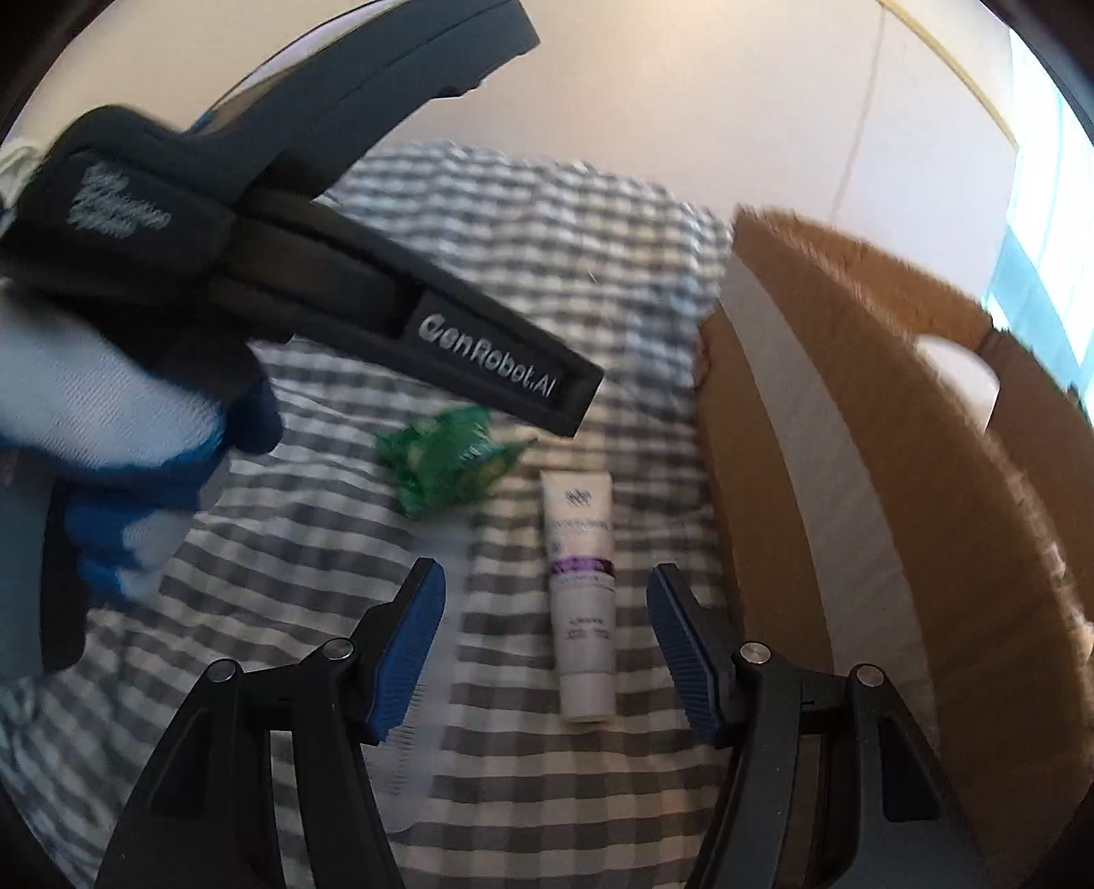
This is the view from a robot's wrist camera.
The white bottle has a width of 1in.
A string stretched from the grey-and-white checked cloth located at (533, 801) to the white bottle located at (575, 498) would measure 5in.
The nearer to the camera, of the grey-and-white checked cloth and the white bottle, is the grey-and-white checked cloth.
